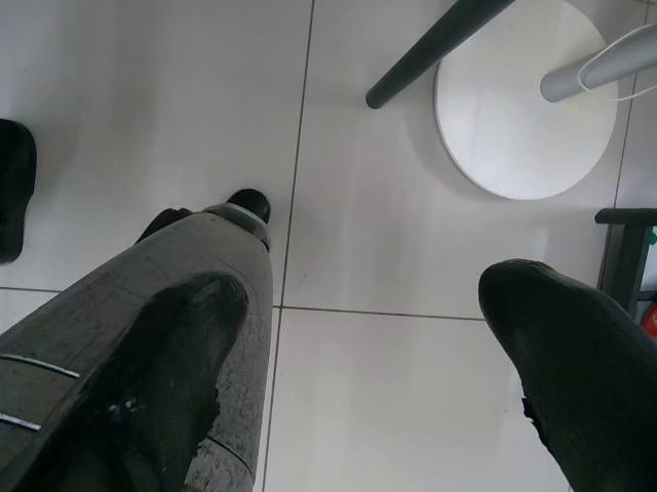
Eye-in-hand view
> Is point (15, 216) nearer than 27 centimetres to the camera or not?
no
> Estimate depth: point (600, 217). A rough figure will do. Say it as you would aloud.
sixty-nine centimetres
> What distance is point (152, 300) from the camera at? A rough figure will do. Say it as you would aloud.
eight centimetres
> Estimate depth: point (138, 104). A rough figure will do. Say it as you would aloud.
fifty-seven centimetres
